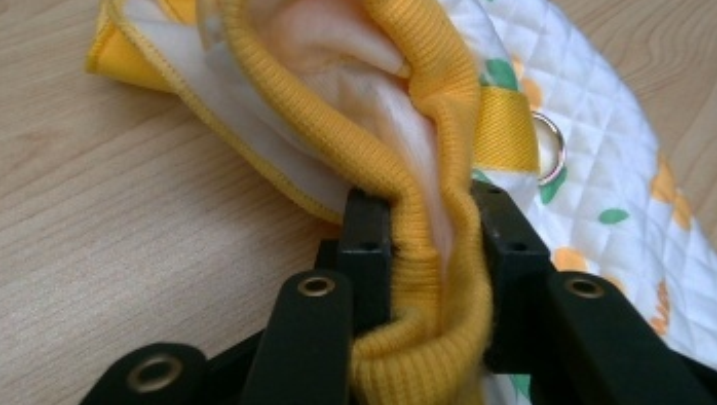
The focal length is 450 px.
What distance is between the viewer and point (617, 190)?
128mm

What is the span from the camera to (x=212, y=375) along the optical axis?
64mm

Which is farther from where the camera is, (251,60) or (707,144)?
(707,144)

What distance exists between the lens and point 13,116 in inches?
5.57

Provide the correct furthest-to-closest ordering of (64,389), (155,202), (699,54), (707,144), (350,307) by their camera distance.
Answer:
1. (699,54)
2. (707,144)
3. (155,202)
4. (64,389)
5. (350,307)

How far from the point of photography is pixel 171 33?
0.099 meters

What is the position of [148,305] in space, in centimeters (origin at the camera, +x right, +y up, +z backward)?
(-5.7, -2.8, -12.6)

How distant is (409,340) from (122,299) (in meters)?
0.088

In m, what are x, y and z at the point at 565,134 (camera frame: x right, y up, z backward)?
(0.064, 0.021, -0.133)

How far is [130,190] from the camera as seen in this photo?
0.138 metres

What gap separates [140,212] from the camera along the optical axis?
0.136 m

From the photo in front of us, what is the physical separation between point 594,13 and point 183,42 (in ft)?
0.662

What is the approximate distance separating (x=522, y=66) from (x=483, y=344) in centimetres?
9.6

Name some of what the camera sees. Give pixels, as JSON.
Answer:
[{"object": "metal ring", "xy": [547, 146]}]

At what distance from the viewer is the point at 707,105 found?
0.658ft

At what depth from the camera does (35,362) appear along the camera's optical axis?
0.382ft

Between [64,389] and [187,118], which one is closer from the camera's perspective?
[64,389]

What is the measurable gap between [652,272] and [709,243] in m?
0.075
